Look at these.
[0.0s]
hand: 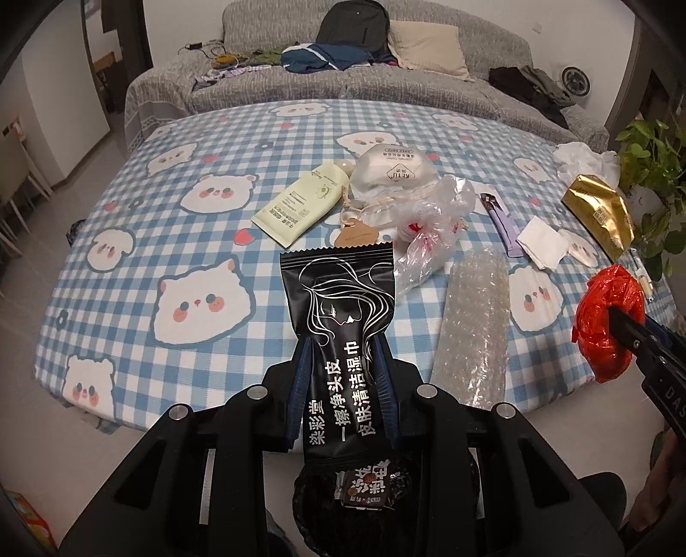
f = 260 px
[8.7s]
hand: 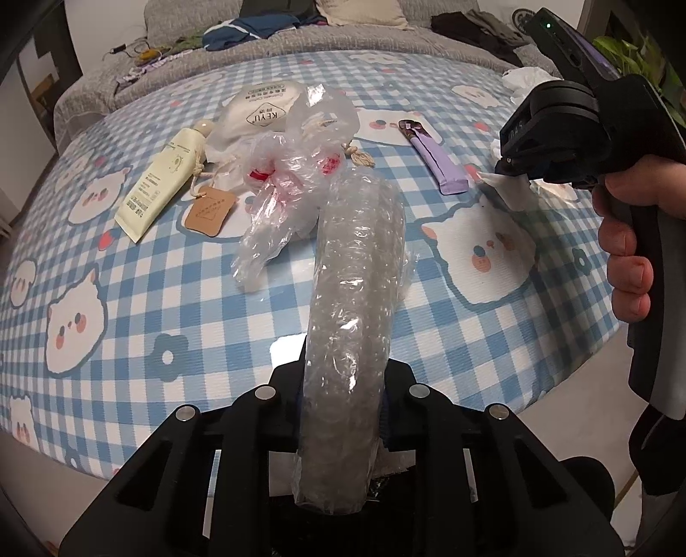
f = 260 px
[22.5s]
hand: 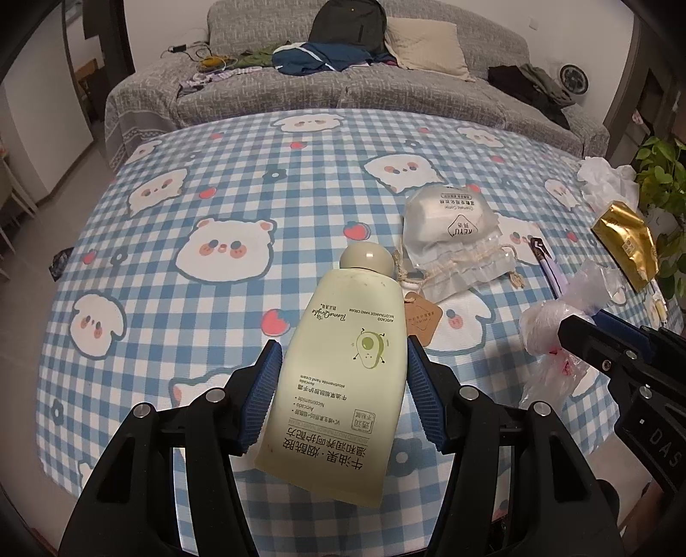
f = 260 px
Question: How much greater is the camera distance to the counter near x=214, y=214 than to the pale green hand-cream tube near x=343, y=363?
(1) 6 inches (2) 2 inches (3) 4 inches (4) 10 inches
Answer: 1

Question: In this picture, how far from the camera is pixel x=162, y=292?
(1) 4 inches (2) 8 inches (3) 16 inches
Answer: 2

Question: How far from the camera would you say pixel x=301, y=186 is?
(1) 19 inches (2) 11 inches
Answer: 2

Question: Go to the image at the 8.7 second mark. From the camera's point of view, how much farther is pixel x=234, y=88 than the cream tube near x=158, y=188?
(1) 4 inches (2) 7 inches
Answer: 1

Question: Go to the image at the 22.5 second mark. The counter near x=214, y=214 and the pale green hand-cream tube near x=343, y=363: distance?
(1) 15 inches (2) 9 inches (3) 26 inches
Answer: 2

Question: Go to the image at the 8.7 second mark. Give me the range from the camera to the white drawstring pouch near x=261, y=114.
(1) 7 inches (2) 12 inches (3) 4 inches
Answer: 1

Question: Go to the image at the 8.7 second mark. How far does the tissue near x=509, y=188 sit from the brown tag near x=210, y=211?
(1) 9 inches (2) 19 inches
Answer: 1

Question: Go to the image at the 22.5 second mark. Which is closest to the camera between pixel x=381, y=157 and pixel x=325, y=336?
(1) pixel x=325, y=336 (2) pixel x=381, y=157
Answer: 1

